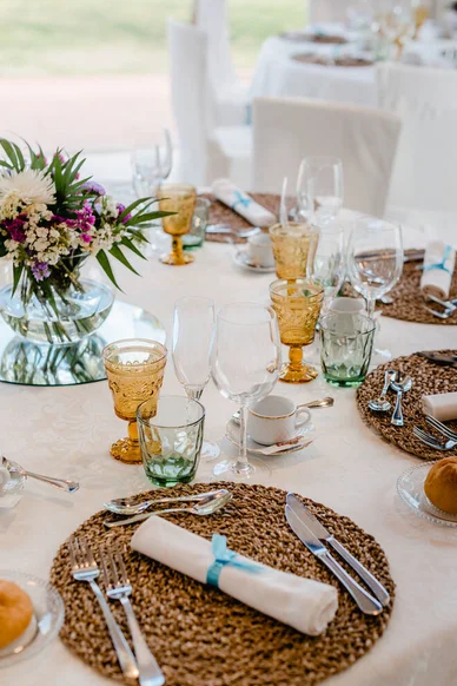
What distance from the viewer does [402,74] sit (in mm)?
3020

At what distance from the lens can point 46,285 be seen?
142 cm

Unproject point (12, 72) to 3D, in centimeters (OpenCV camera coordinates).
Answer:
(-236, -295, 923)

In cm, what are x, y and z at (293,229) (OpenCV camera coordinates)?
(13, -23, 172)

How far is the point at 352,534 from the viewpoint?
3.32 feet

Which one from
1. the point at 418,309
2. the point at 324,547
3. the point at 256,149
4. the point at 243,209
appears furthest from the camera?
the point at 256,149

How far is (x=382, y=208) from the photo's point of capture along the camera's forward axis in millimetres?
2704

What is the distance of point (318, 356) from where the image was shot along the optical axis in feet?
4.93

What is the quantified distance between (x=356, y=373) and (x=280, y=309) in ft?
0.53

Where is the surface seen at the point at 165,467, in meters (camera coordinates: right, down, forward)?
(-0.08, 0.16, 1.11)

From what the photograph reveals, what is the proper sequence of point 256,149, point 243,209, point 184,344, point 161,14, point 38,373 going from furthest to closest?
1. point 161,14
2. point 256,149
3. point 243,209
4. point 38,373
5. point 184,344

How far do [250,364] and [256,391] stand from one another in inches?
1.8

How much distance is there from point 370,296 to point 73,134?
18.0 feet

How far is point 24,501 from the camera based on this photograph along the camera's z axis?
1089 mm

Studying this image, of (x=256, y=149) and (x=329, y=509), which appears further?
(x=256, y=149)

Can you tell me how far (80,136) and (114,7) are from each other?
5.10 metres

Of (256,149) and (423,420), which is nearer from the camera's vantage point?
(423,420)

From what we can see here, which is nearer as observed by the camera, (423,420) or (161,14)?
(423,420)

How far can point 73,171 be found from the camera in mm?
1418

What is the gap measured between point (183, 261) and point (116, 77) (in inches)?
306

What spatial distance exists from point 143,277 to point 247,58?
8.60 metres

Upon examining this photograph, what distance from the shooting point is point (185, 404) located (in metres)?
1.15

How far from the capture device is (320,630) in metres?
0.85
